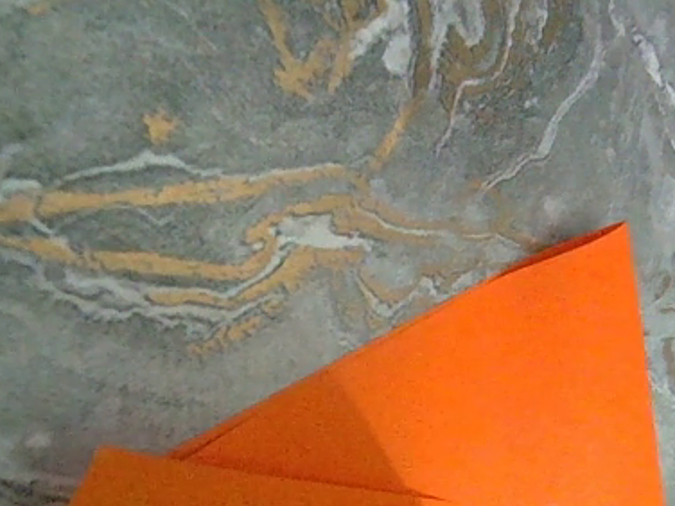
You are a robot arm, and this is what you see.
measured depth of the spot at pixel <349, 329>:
0.079m.
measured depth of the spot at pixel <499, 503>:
0.092m.
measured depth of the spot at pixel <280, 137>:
0.072m.
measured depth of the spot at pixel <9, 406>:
0.060m.
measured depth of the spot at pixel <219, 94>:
0.068m.
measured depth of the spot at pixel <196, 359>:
0.069m.
